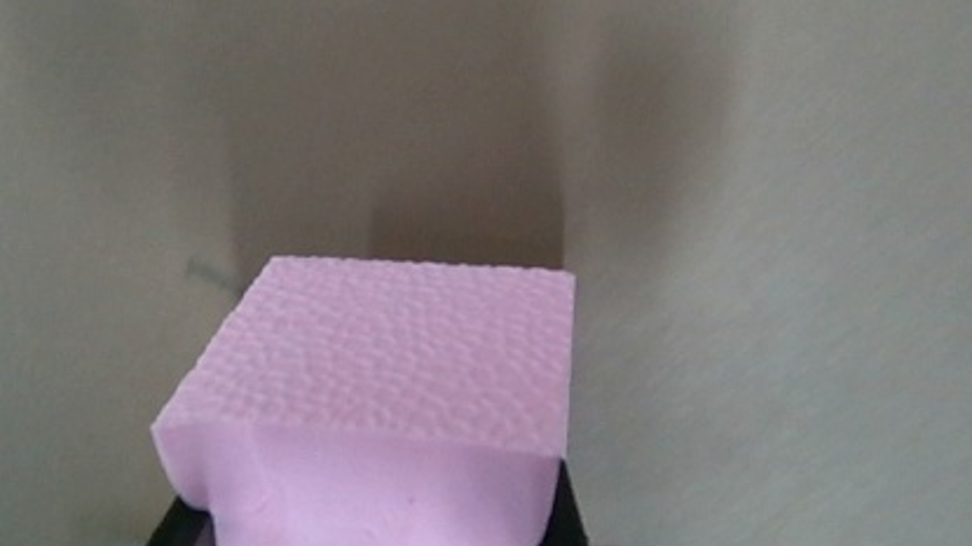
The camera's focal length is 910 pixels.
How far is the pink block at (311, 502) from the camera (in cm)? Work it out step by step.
Physical size: about 5.4 cm
Edges: (180, 496), (547, 515)
Size in pixels = sqrt((547 - 180)^2 + (515 - 496)^2) = 367 px
Distance from the camera = focal length * physical size / size in pixels = 910 * 5.4 / 367 = 13.4 cm
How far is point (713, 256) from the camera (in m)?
0.181
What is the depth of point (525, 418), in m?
0.128
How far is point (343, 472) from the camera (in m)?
0.126
